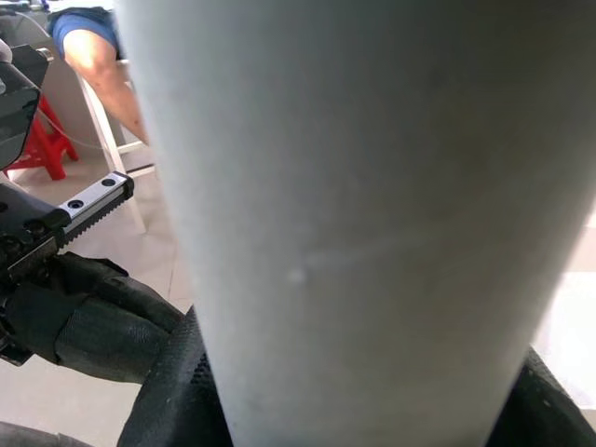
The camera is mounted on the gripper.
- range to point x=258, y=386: 6.1 centimetres.
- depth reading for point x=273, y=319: 5.4 centimetres.
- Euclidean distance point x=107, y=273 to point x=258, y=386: 12.8 centimetres.
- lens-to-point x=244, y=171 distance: 4.5 centimetres.
